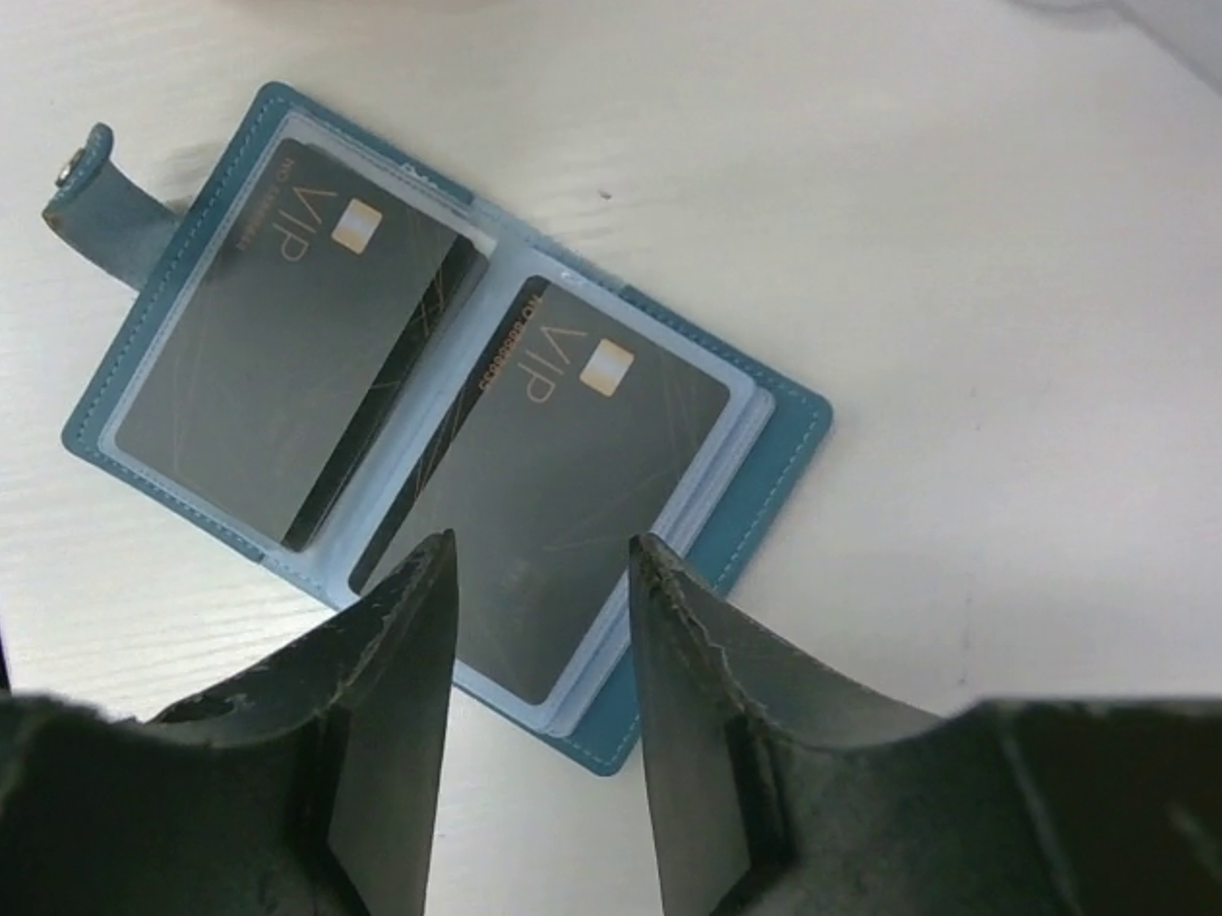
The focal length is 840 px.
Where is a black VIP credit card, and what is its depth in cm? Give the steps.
Position in the image: (339, 272)
Opposite edges: (205, 498), (386, 193)
Apparent size = √((386 − 205)² + (498 − 193)²) = 355 px
Physical size ≈ 8.5 cm
Distance = focal length × physical size / apparent size = 840 × 8.5 / 355 = 20.1 cm
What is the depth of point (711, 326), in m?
0.203
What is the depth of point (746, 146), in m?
0.202
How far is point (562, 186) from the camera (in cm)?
20.4
